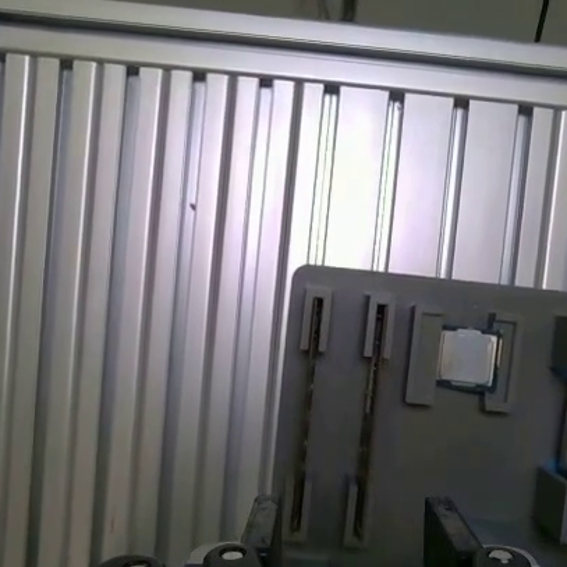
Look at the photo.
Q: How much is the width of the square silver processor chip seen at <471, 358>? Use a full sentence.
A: To grasp the square silver processor chip seen at <471, 358>, the gripper must open about 0.032 meters.
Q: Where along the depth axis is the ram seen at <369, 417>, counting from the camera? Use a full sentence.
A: Looking through the camera, the ram seen at <369, 417> is about 0.328 meters away.
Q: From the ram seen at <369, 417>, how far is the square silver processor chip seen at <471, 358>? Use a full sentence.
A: From the ram seen at <369, 417> to the square silver processor chip seen at <471, 358> it is 0.069 meters.
